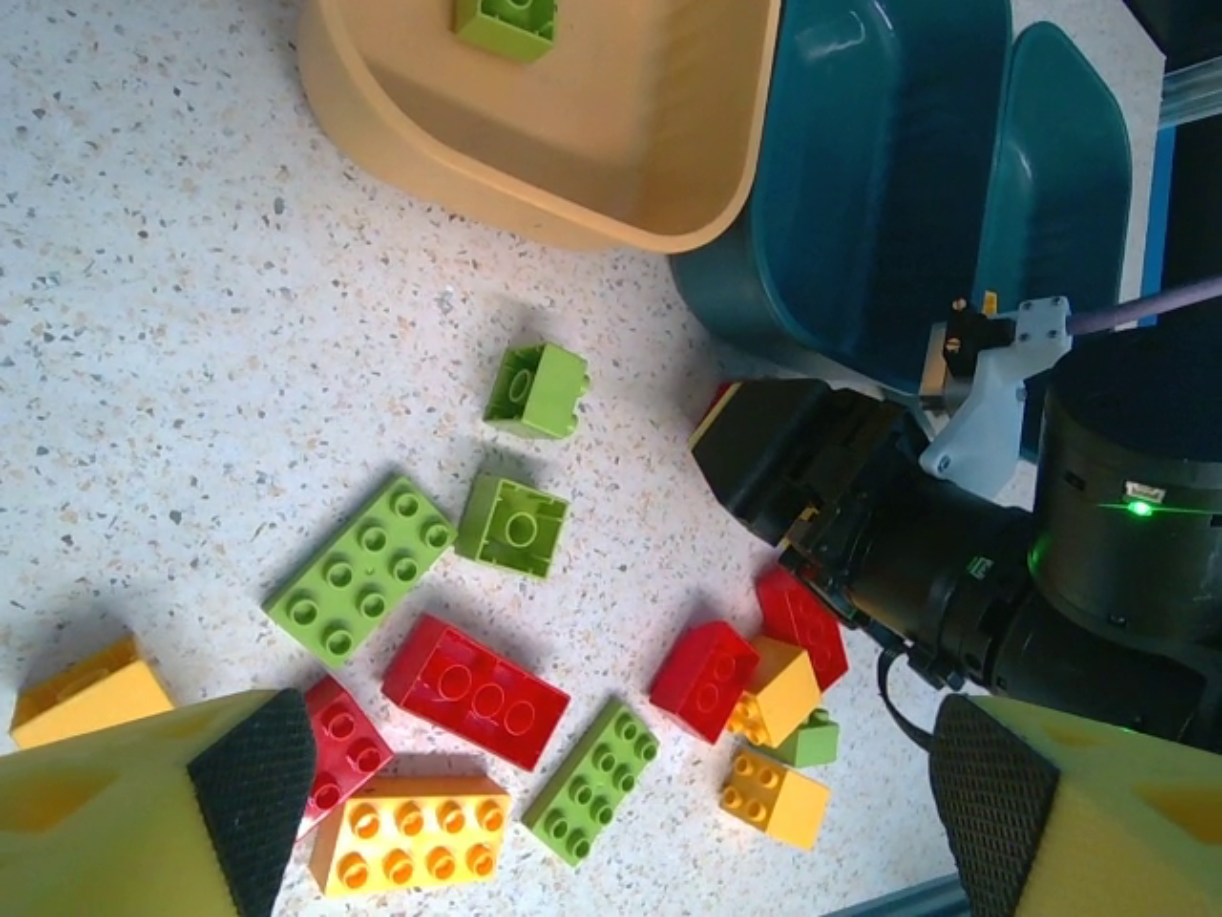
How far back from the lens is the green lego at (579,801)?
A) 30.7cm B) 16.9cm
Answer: A
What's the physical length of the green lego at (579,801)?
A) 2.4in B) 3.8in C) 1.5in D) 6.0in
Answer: A
